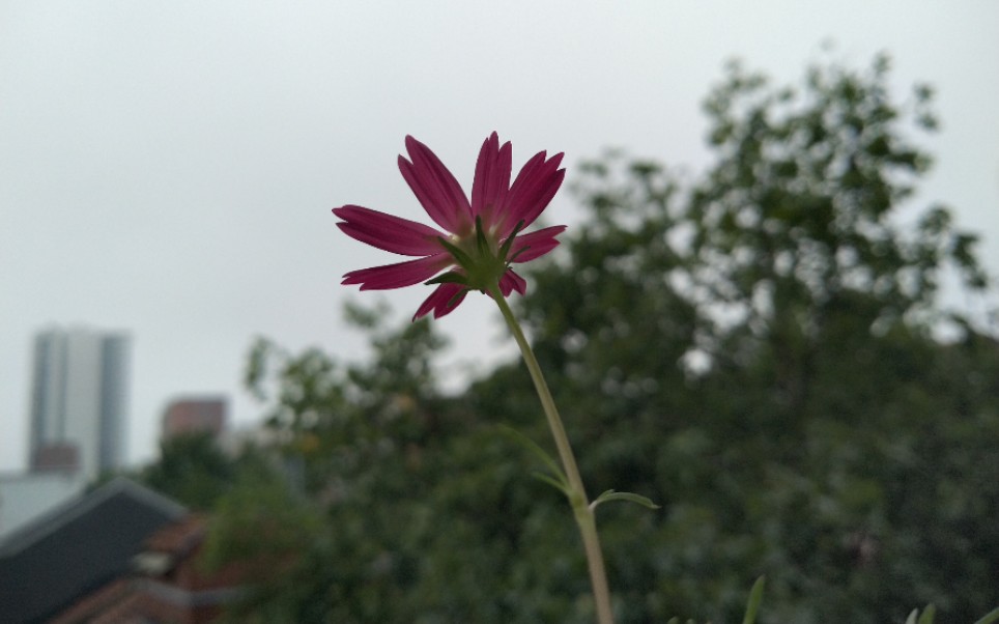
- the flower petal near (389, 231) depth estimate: 23.1 centimetres.
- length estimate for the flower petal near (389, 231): 3.0 centimetres.
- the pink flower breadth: 6.4 centimetres.
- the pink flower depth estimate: 24.2 centimetres.
